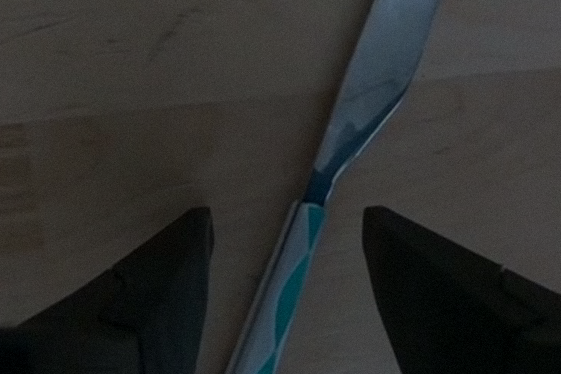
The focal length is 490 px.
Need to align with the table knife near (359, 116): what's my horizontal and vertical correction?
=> right: 1.8 centimetres / up: 2.2 centimetres
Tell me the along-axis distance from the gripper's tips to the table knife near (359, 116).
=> roughly 1.3 centimetres
